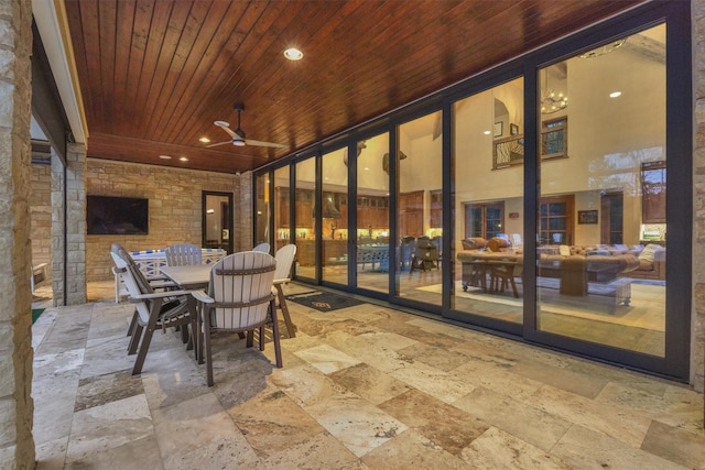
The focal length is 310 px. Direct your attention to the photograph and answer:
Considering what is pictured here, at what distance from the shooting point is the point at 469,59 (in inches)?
124

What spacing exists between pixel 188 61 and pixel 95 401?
10.1 feet

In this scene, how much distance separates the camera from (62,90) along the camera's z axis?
134 inches

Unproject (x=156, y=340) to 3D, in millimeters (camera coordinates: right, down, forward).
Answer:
(-2084, 1127, 3271)

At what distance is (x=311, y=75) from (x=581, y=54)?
105 inches

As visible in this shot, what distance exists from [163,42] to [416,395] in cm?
370

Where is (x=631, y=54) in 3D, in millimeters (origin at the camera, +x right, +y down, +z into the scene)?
(2579, -1668, 2834)

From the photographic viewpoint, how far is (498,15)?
8.16ft

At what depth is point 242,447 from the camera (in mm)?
1629

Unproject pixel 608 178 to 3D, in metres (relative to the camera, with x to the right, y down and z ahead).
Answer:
(2.58, -0.57, 3.09)

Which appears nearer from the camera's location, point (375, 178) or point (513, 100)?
point (513, 100)

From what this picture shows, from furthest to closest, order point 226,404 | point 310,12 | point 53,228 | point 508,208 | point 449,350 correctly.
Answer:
1. point 53,228
2. point 508,208
3. point 449,350
4. point 310,12
5. point 226,404

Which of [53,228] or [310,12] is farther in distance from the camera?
[53,228]

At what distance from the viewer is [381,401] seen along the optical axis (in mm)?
2057

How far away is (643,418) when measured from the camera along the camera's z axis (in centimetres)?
187

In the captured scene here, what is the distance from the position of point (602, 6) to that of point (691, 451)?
3.04m

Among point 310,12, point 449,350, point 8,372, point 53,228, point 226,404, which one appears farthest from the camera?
point 53,228

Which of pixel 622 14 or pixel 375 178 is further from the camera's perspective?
pixel 375 178

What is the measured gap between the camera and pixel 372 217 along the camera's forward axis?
535 cm

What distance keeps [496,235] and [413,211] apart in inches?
47.6

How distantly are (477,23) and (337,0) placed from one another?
3.90ft

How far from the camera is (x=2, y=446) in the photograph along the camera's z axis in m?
1.21

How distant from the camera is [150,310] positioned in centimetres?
254
